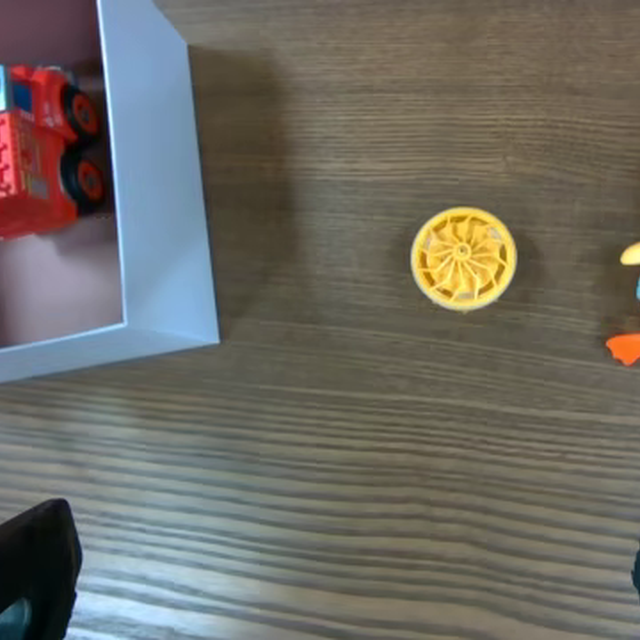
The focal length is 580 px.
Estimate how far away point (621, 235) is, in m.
0.295
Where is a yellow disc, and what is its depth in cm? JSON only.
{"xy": [463, 258], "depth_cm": 28.4}
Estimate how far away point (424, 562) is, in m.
0.294
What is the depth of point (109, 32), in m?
0.253
